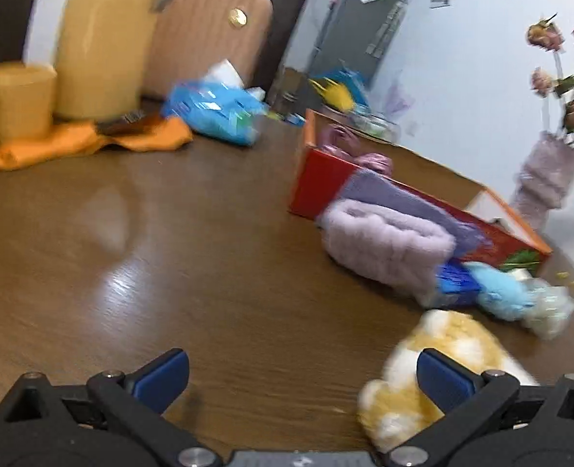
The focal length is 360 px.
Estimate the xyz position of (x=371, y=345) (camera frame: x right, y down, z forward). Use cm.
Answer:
(5.6, 7.4, 22.7)

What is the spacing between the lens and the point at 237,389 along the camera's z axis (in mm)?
168

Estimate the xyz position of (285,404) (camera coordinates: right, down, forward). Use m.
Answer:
(-0.002, 0.086, 0.168)

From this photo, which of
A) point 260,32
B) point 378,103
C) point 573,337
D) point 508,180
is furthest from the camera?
point 378,103

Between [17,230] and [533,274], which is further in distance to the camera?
[533,274]

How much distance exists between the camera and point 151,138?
15.81 inches

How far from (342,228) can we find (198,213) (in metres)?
0.120

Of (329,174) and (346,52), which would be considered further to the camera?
(346,52)

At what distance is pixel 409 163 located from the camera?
53.4cm

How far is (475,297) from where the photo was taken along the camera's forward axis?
12.00 inches

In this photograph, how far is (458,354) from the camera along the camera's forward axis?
157 millimetres

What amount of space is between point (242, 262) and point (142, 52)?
345mm

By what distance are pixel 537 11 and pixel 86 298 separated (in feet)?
5.342

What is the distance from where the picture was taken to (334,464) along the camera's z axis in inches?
2.18

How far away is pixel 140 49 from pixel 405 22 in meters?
2.714

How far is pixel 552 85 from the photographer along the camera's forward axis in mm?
584

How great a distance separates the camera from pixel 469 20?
1492 millimetres

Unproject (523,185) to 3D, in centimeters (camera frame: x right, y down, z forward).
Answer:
(52.1, -11.6, 67.9)

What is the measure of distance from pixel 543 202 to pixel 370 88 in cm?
248.7

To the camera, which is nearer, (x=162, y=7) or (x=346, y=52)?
(x=162, y=7)

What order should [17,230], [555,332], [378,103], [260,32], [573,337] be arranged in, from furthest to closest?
[378,103] > [260,32] > [573,337] > [555,332] > [17,230]

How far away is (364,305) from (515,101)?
127.0 cm

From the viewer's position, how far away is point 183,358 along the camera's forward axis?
4.98 inches
